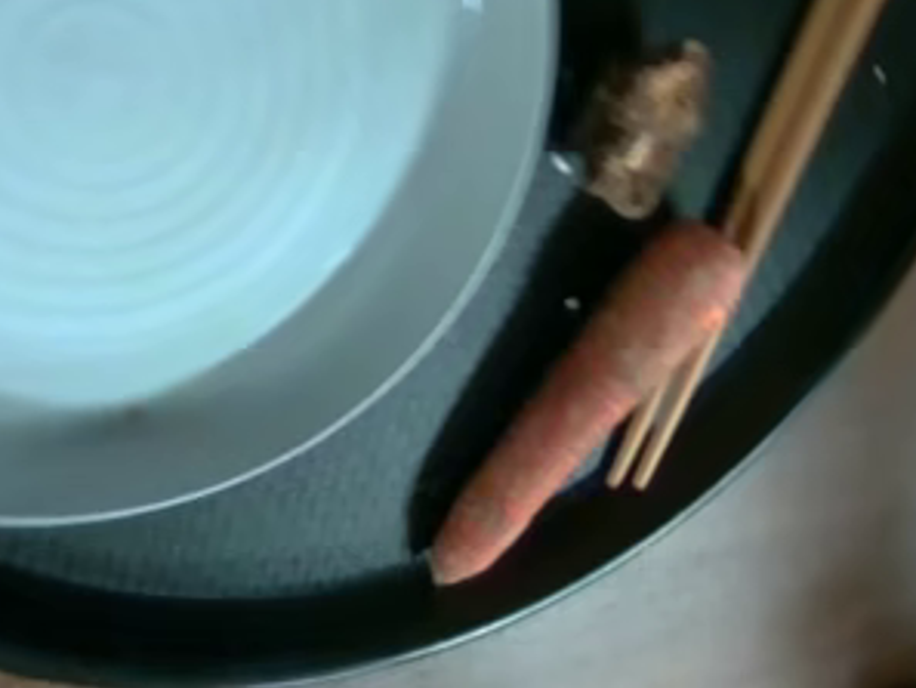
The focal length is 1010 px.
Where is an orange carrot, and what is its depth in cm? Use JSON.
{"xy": [673, 294], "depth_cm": 26.4}
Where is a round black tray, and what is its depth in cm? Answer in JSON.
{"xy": [254, 587], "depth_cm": 27.6}
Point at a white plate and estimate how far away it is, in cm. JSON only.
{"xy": [1, 66], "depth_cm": 18.9}
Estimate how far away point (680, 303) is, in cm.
26.4
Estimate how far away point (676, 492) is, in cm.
32.2
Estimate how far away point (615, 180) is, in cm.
24.3
